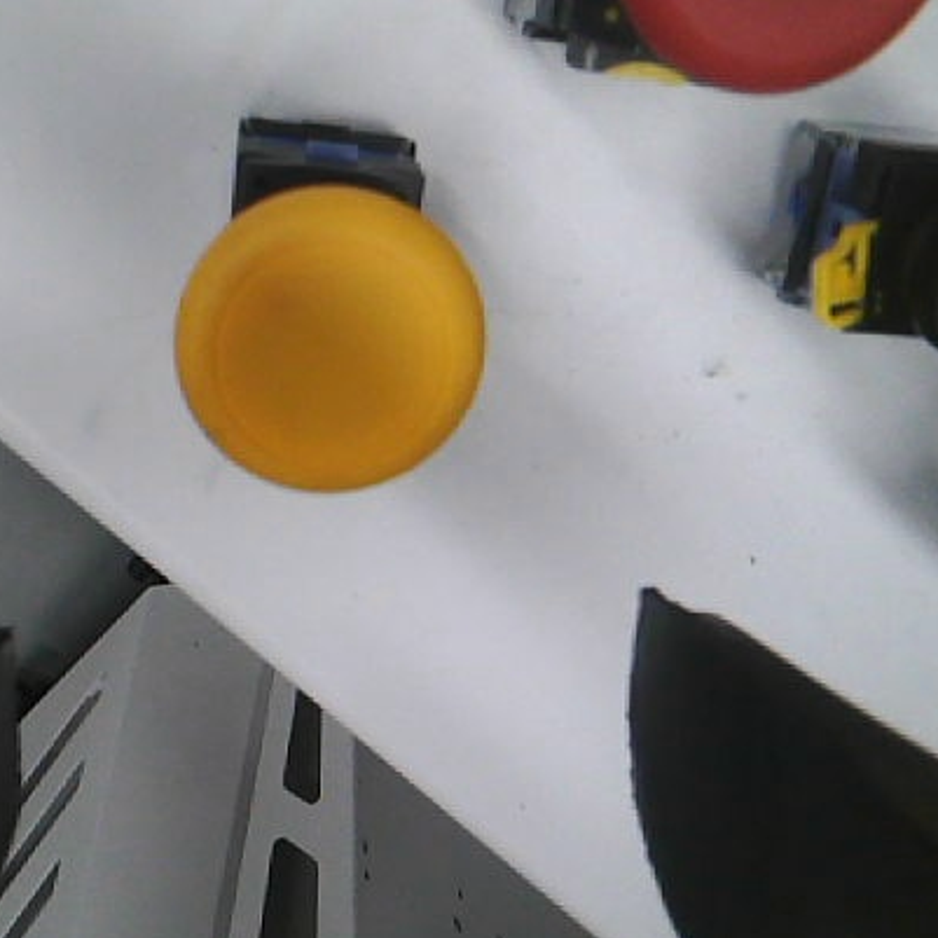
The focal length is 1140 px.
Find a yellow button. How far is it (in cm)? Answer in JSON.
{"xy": [333, 326], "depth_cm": 13.7}
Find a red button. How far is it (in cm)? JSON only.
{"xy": [754, 5], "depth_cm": 12.6}
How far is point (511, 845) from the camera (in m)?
0.263
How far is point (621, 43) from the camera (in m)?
0.162
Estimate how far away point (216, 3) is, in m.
0.195
